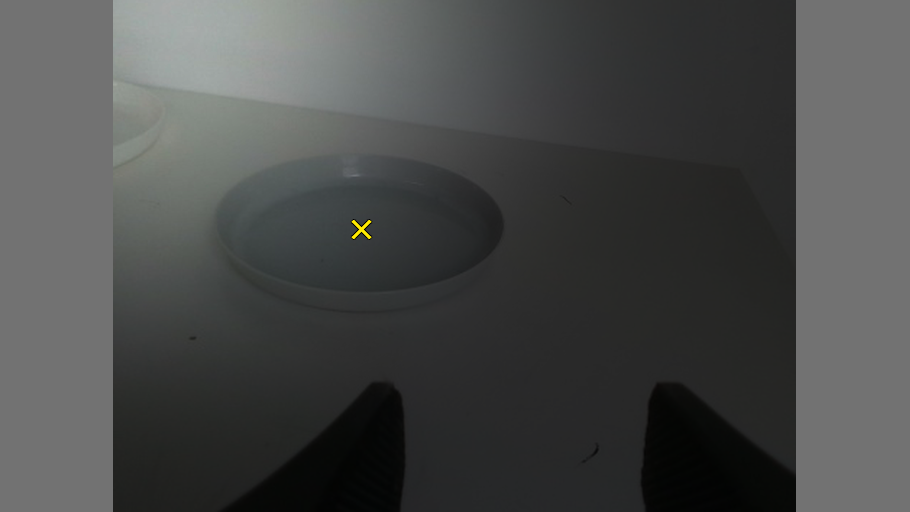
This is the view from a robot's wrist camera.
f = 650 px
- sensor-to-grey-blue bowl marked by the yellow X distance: 44.9 cm
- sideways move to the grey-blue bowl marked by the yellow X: 10.0 cm to the left
